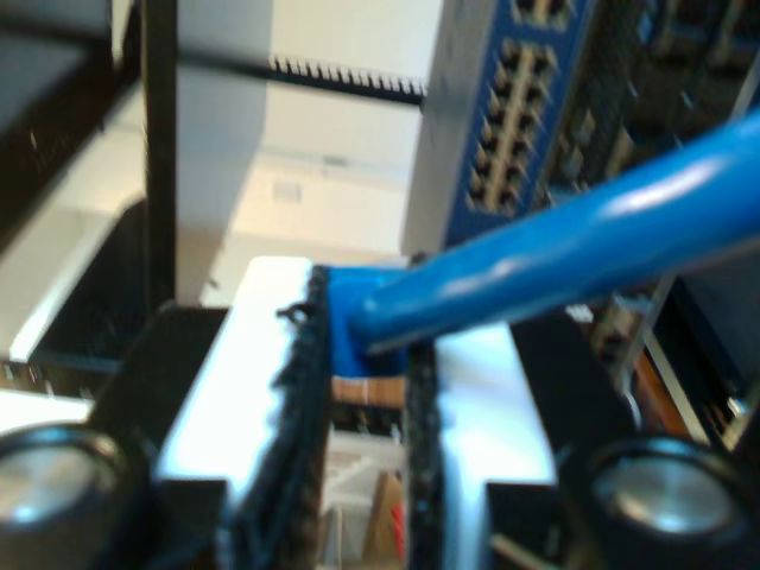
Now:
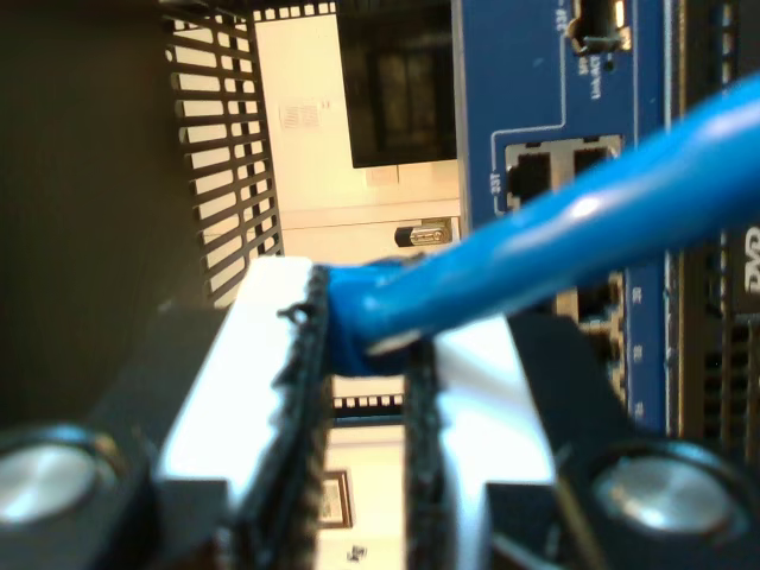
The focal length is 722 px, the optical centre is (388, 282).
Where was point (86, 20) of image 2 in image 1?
out of view
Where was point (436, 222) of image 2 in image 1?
out of view
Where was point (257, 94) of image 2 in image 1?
out of view
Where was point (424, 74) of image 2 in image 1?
out of view
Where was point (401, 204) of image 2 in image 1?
out of view
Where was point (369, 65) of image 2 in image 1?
out of view
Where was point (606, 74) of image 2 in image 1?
out of view
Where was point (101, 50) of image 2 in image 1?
out of view
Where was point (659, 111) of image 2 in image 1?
out of view
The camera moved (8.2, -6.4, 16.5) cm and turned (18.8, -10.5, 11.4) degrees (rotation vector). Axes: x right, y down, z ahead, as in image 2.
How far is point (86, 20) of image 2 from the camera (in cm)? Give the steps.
In image 1: out of view, so can't triangulate
Depth by eye ≈ 30.5 cm
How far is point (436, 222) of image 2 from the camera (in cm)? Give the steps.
In image 1: out of view, so can't triangulate
Depth by eye ≈ 290.3 cm
